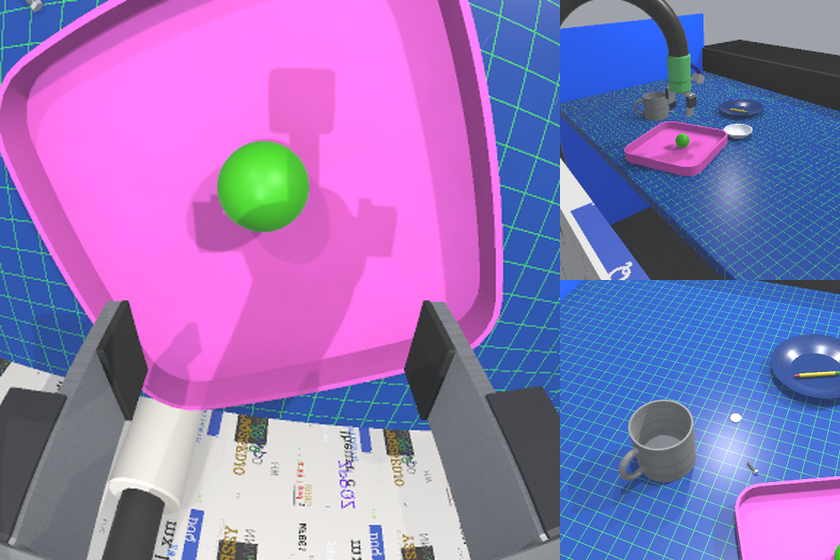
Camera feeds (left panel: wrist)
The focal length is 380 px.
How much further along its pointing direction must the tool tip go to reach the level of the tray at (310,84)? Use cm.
12.0 cm

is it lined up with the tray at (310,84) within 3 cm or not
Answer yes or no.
No

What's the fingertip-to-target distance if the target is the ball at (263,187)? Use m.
0.079 m

